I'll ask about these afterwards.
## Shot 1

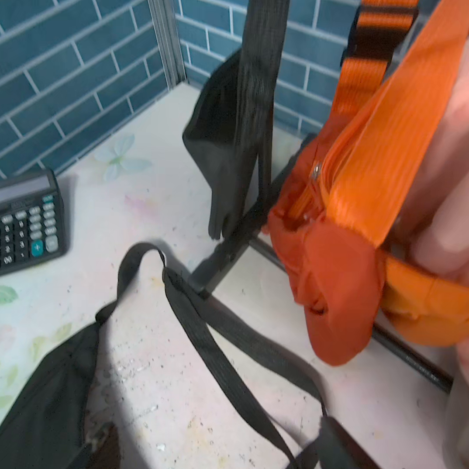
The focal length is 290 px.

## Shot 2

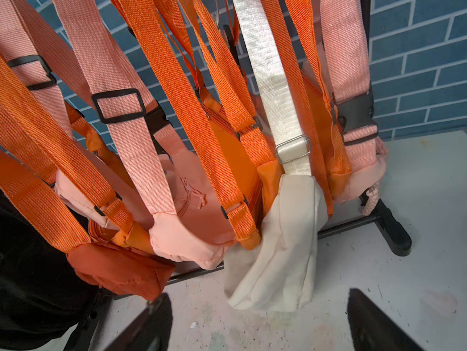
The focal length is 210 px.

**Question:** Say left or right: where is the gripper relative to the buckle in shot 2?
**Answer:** right

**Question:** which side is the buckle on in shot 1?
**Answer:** right

